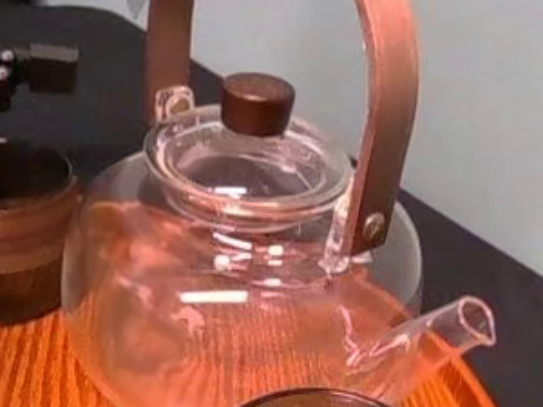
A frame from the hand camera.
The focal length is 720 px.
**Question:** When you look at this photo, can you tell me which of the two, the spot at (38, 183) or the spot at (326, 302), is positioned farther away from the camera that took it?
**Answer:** the spot at (38, 183)

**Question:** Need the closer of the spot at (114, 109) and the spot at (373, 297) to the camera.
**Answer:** the spot at (373, 297)

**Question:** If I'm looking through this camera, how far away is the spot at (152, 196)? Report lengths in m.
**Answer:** around 0.266 meters

